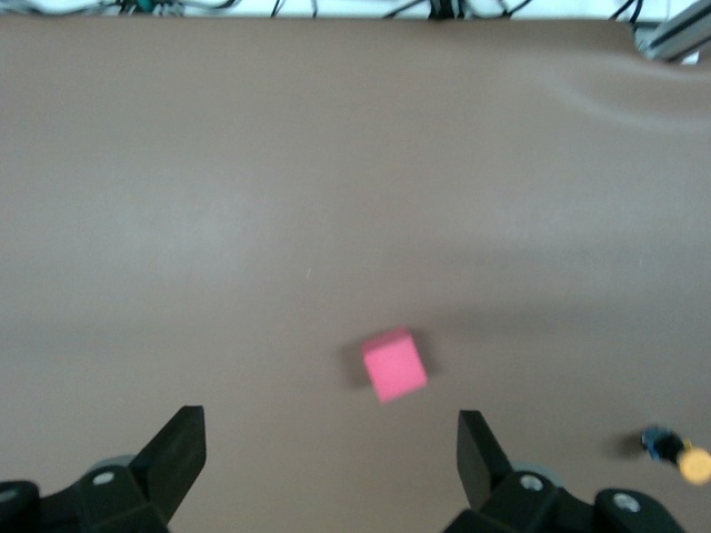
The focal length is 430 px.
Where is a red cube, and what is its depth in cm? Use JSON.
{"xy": [393, 364], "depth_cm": 50.0}
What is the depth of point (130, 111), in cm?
52.9
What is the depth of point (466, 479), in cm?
13.9
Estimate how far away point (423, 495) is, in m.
0.574
